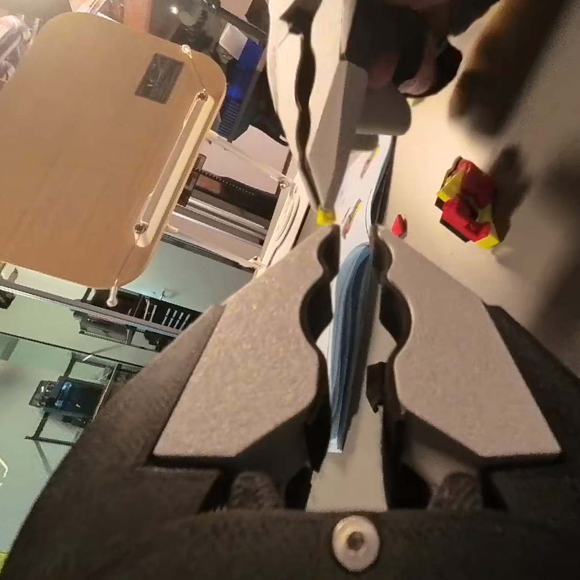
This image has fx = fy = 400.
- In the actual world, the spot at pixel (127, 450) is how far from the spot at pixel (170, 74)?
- 59.0 cm
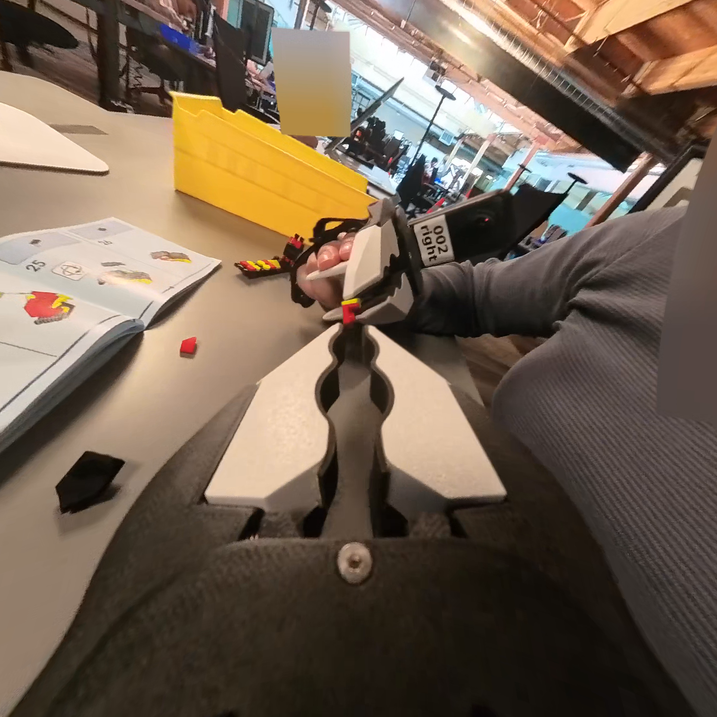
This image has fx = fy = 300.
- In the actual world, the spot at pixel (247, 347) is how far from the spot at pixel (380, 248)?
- 13.0 cm
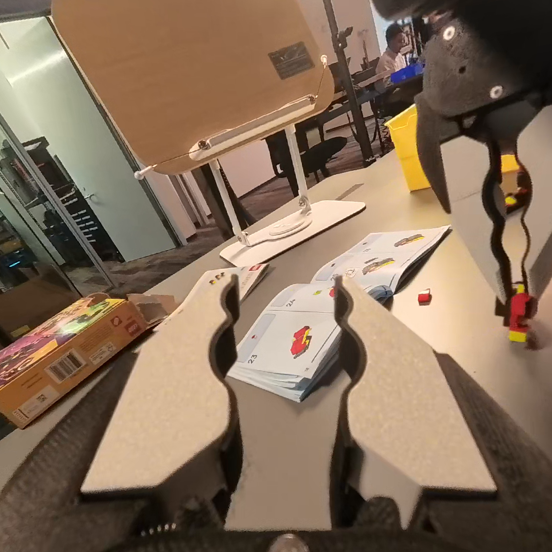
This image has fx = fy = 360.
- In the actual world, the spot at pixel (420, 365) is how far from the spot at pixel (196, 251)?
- 402.0 cm
